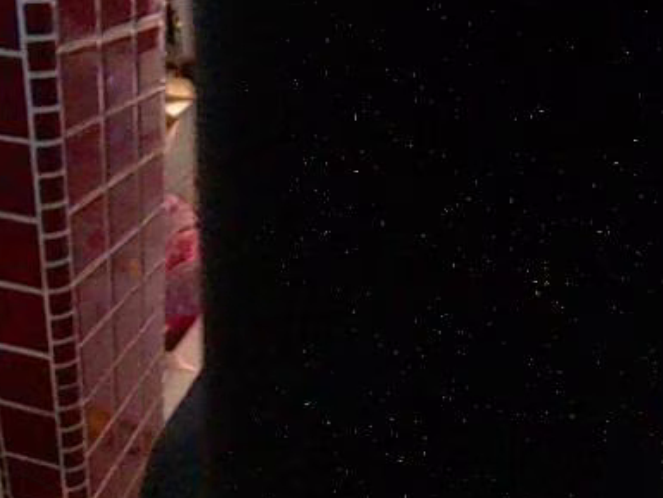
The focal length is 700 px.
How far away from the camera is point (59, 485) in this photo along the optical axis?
1.559 ft

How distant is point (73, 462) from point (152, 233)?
0.172m

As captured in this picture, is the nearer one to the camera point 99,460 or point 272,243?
point 272,243

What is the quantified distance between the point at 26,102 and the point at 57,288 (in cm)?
11.3

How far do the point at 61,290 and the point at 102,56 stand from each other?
138 mm

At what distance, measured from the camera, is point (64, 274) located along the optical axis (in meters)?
0.402

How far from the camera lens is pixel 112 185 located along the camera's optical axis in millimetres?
438

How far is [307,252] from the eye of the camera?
5.6cm

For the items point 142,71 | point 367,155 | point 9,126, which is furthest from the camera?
point 142,71

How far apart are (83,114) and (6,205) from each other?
0.219 feet

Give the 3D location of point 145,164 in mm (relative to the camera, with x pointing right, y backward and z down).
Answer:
(-131, -487, -59)

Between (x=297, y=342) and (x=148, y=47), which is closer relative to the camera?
(x=297, y=342)

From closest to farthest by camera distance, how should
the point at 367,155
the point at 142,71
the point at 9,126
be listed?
the point at 367,155, the point at 9,126, the point at 142,71

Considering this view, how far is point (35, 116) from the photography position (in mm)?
352

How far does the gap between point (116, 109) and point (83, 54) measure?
0.189ft

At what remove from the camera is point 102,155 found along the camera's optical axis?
416 millimetres

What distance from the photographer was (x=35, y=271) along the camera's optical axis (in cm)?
39.6

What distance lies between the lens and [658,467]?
61mm

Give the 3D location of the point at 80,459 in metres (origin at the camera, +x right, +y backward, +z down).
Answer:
(-0.173, -0.471, 0.145)

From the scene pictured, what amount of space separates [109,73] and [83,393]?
0.207 meters

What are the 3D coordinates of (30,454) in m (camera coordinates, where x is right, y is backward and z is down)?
(-0.207, -0.467, 0.141)

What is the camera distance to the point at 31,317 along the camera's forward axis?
1.352ft

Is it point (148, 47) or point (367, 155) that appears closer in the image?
point (367, 155)
